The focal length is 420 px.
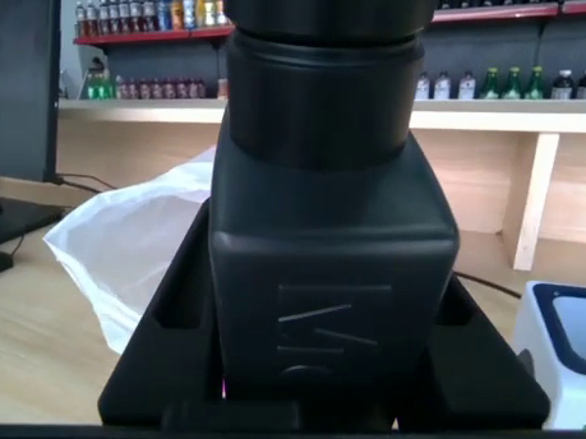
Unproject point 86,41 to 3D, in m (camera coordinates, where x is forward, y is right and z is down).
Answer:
(2.273, -1.165, -1.004)

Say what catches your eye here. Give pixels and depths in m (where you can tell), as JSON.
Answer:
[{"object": "black bottle", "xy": [328, 282]}, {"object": "bag", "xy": [138, 264], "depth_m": 0.409}]

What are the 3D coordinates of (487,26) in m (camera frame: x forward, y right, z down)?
(1.860, 0.847, -0.846)

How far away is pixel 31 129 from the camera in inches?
19.87

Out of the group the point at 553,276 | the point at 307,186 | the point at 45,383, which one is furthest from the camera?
the point at 553,276

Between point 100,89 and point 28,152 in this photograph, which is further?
point 100,89

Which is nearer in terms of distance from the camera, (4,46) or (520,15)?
(4,46)

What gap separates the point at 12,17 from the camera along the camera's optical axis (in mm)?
492

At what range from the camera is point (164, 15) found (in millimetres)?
2149

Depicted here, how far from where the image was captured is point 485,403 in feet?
0.227

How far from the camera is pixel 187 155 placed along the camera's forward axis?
2.219 feet

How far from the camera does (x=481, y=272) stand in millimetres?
519

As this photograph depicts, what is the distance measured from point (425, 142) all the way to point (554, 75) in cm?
168.3

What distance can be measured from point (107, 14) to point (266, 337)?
261.8 cm

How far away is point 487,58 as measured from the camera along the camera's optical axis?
190.5 centimetres

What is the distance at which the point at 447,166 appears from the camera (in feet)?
1.839

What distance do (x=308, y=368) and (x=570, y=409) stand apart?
257 millimetres

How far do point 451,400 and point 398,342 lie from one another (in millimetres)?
12
